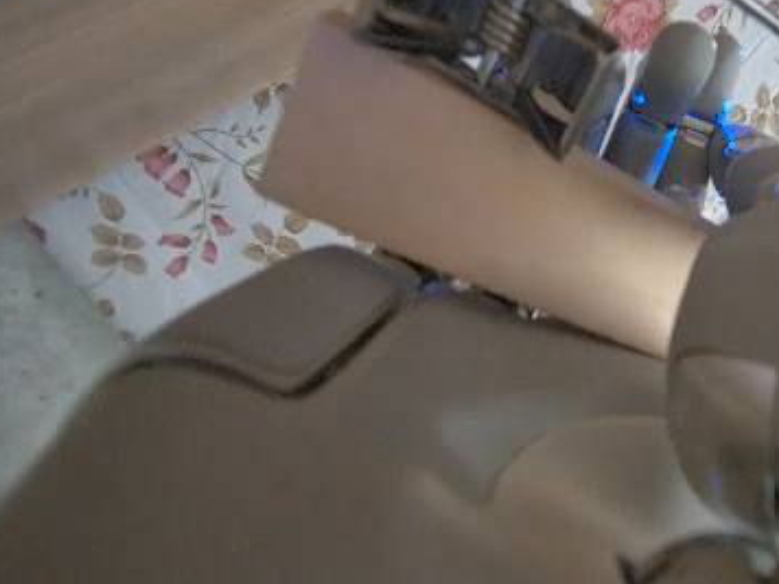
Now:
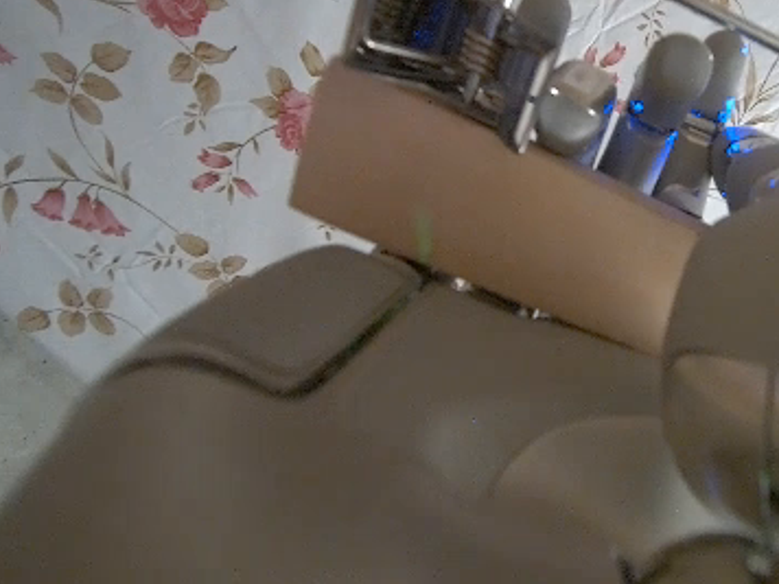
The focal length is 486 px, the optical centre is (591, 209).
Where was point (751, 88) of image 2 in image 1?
out of view
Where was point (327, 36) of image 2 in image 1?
hidden
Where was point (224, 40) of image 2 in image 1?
hidden
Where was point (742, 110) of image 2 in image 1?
out of view
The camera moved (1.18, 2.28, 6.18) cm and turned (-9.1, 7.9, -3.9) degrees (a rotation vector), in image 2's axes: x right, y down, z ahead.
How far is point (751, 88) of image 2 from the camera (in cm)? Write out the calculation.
Same point in image 1: out of view, so can't triangulate
Depth by eye ≈ 45.9 cm
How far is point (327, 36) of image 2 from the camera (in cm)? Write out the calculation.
Same point in image 1: hidden, so can't triangulate
Depth by eye ≈ 38.0 cm
